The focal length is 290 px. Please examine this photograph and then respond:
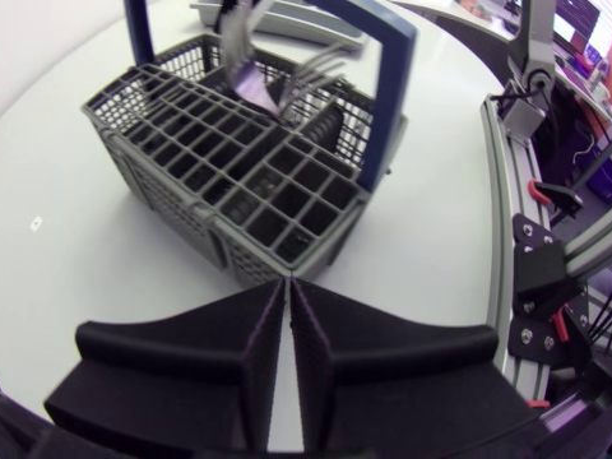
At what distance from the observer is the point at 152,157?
0.17 m

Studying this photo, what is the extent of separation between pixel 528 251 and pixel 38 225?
53.7cm

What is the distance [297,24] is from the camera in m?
0.41

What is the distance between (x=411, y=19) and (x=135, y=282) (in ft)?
2.91

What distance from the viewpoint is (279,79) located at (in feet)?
0.78

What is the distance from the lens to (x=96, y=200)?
25.8cm

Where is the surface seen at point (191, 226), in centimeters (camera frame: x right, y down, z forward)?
(-8.3, -0.2, 20.0)

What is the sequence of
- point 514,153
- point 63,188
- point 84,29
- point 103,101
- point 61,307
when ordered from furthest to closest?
point 84,29
point 514,153
point 63,188
point 61,307
point 103,101

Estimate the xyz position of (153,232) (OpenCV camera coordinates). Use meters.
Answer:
(-0.147, 0.005, 0.253)

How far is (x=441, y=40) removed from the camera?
58.1 cm

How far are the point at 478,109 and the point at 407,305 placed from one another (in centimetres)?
41.0

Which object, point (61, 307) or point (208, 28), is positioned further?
point (208, 28)

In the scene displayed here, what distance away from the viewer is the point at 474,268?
27.8 cm

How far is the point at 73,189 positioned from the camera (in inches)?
10.23

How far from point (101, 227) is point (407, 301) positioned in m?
0.31

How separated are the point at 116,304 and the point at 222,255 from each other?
0.12 meters

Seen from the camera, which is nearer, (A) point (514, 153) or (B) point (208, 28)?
(A) point (514, 153)

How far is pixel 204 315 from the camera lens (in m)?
0.06

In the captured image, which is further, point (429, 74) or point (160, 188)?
point (429, 74)

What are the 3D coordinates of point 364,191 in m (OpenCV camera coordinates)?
(0.038, -0.024, 0.184)

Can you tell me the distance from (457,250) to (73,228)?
419 mm

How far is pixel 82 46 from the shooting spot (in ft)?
1.38

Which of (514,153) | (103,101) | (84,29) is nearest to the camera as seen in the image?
(103,101)
